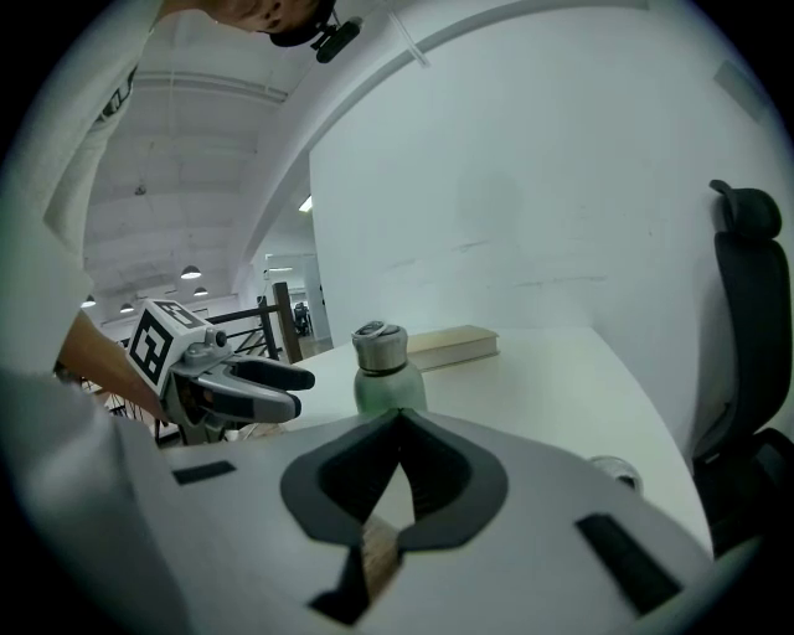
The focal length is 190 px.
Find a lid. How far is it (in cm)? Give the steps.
Location: (381, 345)
Edge pixels: (355, 346), (406, 346)
Size in the image = 406 − 355 = 51 px
Physical size ≈ 4.5 cm
Depth = focal length × physical size ÷ size in the image = 190 × 4.5 ÷ 51 = 16.8 cm
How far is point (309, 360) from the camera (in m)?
0.572
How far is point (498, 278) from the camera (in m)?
0.553
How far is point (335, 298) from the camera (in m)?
1.143
